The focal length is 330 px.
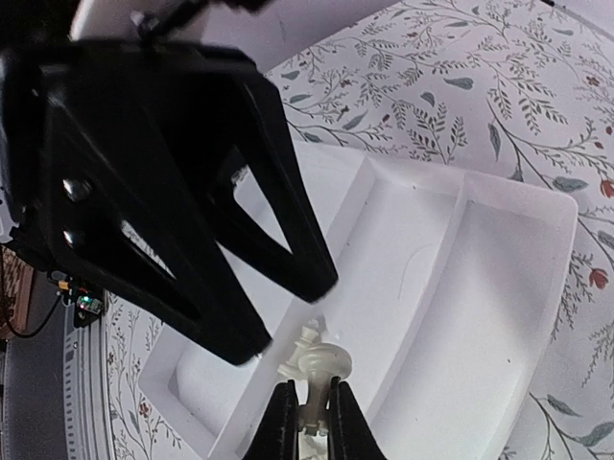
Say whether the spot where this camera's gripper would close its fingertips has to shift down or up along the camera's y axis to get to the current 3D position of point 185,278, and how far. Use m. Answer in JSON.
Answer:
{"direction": "up", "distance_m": 0.041}

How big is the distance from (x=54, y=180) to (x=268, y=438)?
0.268 feet

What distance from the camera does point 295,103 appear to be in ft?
1.230

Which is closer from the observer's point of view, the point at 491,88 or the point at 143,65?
the point at 143,65

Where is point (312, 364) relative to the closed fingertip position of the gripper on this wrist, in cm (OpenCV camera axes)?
(0.0, -0.9, 0.5)

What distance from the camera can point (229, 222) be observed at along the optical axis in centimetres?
12.9

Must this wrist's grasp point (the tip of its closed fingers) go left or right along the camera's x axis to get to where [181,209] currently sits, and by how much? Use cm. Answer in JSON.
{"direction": "left", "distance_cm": 3.0}

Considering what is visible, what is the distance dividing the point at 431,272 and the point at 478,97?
0.183 meters

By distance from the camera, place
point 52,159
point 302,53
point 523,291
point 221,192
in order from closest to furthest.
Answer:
1. point 52,159
2. point 221,192
3. point 523,291
4. point 302,53

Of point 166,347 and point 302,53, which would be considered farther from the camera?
point 302,53

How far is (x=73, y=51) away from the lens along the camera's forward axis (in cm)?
6.6

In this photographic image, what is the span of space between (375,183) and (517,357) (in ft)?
0.573

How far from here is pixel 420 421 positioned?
17.4 cm

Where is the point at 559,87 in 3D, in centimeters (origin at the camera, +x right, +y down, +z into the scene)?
(23.9, -13.3, 22.7)

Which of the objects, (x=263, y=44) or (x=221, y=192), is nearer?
(x=221, y=192)

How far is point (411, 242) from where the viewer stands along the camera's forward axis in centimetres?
23.3

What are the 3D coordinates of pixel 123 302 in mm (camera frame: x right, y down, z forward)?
(-229, 92, 355)

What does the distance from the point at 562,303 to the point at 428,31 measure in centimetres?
34.2

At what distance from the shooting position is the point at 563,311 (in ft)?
0.535

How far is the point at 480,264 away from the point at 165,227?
20.3 centimetres

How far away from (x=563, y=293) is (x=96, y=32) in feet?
0.893

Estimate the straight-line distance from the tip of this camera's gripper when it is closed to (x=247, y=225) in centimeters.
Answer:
6.9

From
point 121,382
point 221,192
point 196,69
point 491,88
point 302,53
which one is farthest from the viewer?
point 302,53

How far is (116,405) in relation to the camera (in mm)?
289

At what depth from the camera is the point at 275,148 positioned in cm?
10.5

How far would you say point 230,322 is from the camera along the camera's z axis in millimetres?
72

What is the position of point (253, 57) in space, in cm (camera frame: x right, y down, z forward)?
(-8.6, -26.9, 46.3)
